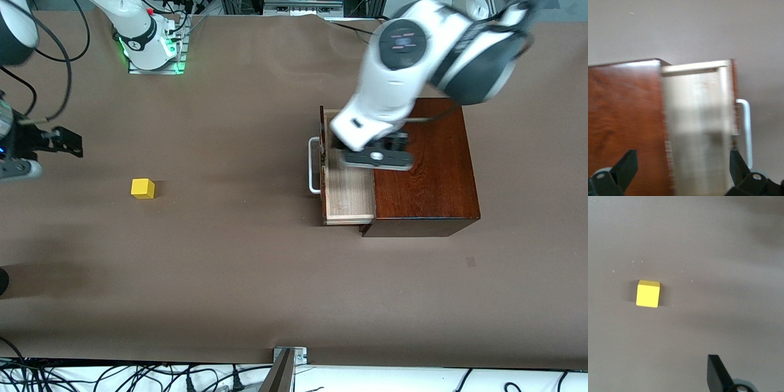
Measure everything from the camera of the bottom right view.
- the block seen at (648, 293) physical width: 5.4 centimeters.
